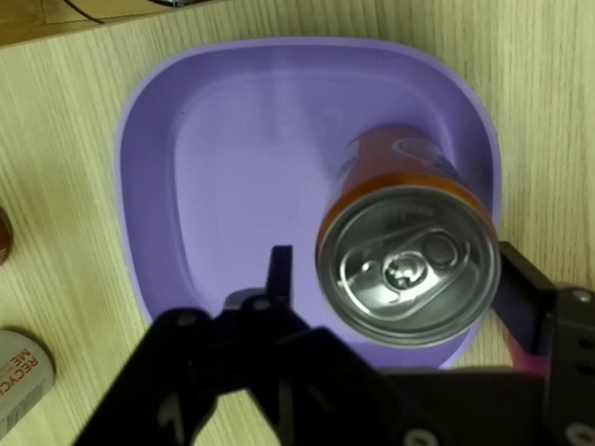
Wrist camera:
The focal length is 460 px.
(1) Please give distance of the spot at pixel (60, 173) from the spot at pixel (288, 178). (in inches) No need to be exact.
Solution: approx. 5 inches
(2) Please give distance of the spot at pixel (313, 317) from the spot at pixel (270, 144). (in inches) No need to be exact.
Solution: approx. 4 inches
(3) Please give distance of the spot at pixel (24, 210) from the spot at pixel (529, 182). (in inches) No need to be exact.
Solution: approx. 11 inches
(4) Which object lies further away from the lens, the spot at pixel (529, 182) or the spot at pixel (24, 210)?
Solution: the spot at pixel (24, 210)
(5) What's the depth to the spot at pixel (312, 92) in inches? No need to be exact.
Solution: approx. 9 inches
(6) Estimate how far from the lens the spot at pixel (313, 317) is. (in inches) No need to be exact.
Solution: approx. 11 inches
